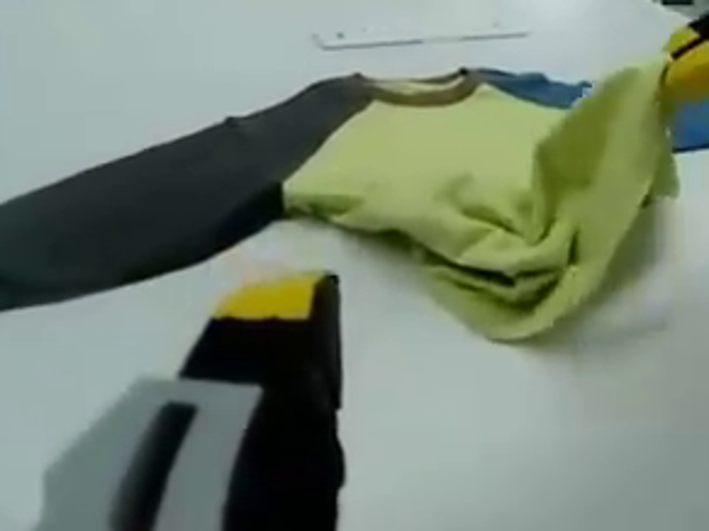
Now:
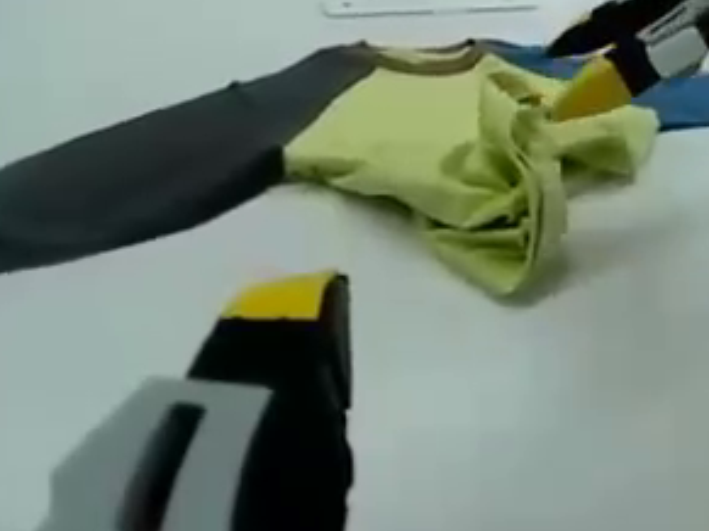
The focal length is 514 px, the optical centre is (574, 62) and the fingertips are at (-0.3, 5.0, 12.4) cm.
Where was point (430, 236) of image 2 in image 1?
[433, 272]
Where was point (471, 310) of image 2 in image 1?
[477, 348]
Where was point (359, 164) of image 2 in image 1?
[359, 200]
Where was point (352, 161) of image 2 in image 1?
[352, 197]
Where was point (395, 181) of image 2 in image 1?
[397, 216]
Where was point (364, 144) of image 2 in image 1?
[364, 179]
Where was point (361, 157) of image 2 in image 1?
[361, 192]
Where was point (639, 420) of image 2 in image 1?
[648, 449]
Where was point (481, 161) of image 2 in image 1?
[481, 193]
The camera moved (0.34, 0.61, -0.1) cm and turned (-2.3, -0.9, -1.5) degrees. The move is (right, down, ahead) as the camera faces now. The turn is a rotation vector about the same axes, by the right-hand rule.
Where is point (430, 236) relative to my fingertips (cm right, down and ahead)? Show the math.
In image 1: (433, 272)
Lens distortion: too large to triangulate
Depth ≈ 27.8 cm
Right of the camera ≈ -8.4 cm
Down from the camera ≈ 10.1 cm
Offset = (right, down, depth) − fingertips = (-8.4, 10.1, 27.8) − (-0.3, 5.0, 12.4) = (-8.1, 5.1, 15.4) cm
Is that point where the fingertips would close? no
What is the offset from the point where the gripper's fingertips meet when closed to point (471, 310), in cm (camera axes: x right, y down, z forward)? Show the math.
In image 1: (477, 348)
Lens distortion: too large to triangulate
Depth ≈ 24.6 cm
Right of the camera ≈ -5.4 cm
Down from the camera ≈ 13.1 cm
Offset = (right, down, depth) − fingertips = (-5.4, 13.1, 24.6) − (-0.3, 5.0, 12.4) = (-5.1, 8.1, 12.2) cm
Is that point where the fingertips would close? no
